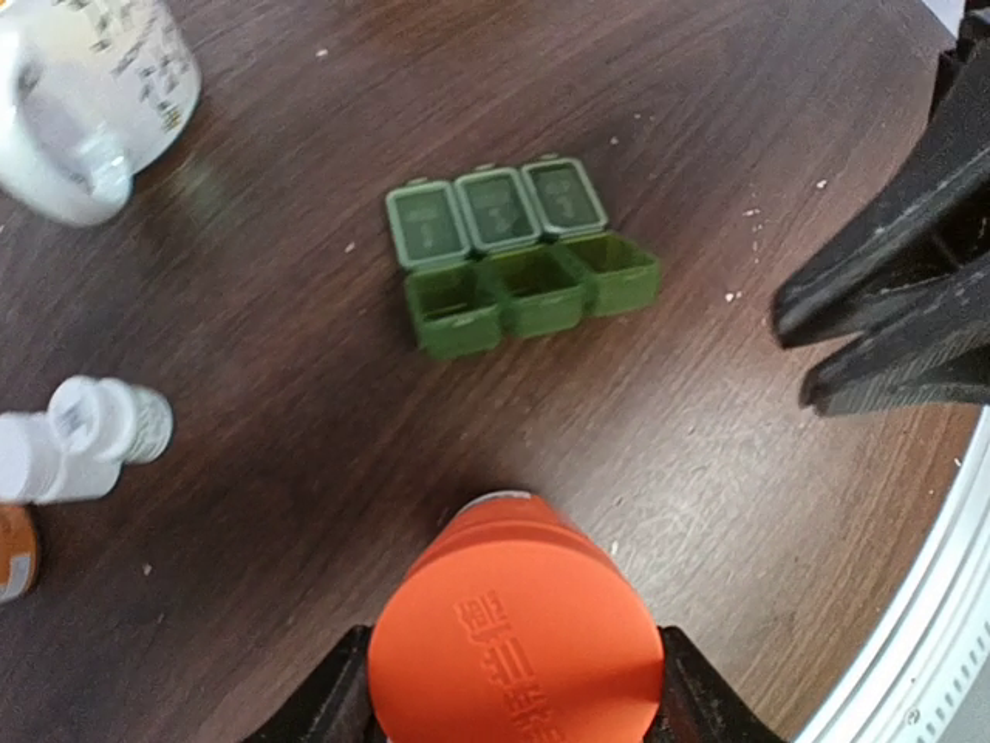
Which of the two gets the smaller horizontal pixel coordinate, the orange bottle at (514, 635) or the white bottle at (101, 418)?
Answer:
The white bottle.
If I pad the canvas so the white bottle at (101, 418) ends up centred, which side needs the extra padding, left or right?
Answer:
Left.
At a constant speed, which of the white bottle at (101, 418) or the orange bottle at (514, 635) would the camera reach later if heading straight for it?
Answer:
The white bottle.
